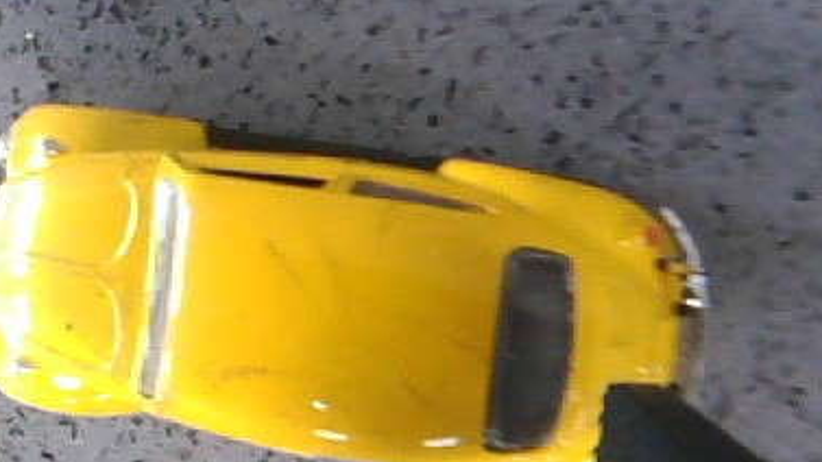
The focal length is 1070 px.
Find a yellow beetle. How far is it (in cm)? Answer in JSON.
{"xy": [441, 319], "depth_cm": 13.5}
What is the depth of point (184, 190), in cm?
14.4
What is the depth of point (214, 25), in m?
0.178
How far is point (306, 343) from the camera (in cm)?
13.6
